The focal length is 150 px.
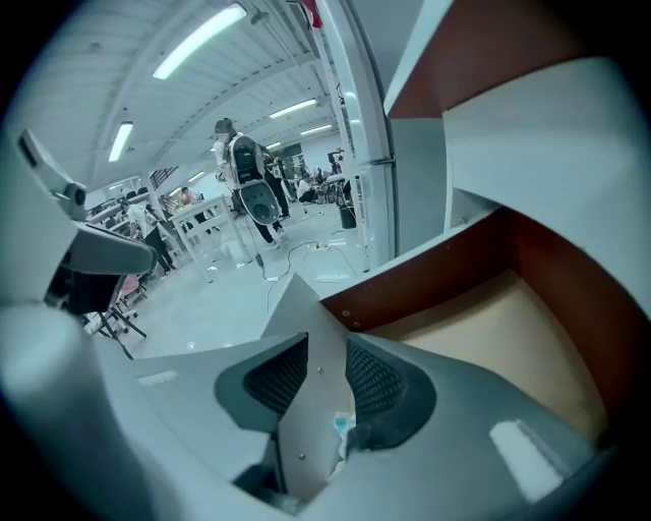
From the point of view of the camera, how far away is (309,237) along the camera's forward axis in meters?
1.86

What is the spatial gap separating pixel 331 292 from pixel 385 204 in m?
0.25

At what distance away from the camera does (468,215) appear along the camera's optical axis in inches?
5.49

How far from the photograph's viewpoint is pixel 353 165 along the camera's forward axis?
744mm

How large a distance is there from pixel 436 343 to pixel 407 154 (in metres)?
0.36

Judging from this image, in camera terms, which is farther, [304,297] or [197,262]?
[197,262]

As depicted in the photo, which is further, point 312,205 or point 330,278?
point 312,205

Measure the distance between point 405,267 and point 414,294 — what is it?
5.2 centimetres

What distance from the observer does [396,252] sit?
406 millimetres

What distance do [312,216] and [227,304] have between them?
6.967 feet

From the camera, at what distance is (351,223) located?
180.5cm

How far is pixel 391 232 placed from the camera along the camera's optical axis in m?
0.38

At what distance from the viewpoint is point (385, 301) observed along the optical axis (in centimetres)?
21.5

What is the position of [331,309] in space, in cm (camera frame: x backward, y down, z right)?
(-24.0, 8.4, 0.3)

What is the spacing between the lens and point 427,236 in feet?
1.20

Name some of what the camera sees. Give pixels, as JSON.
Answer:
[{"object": "white drawer panel", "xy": [323, 351]}]

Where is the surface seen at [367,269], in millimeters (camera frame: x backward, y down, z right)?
(-1057, 81, 272)
